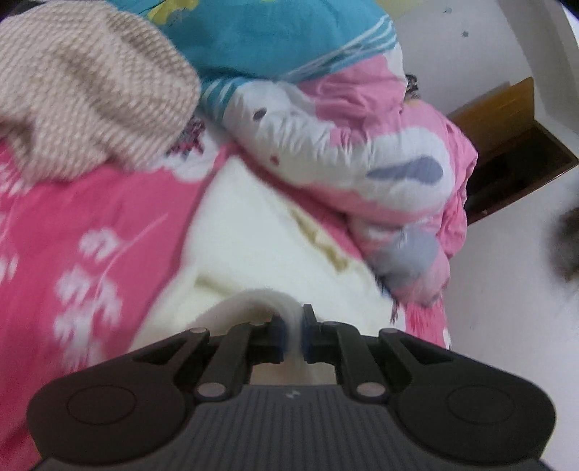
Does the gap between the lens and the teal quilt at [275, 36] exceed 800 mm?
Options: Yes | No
No
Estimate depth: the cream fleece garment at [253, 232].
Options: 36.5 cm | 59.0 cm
36.5 cm
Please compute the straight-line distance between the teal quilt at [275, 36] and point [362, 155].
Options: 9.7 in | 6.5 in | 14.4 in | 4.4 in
9.7 in
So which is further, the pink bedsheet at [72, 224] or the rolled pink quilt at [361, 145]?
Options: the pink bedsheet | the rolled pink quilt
the rolled pink quilt
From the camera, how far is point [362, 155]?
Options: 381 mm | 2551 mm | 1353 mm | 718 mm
381 mm
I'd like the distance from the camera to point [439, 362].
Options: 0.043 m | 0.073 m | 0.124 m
0.073 m
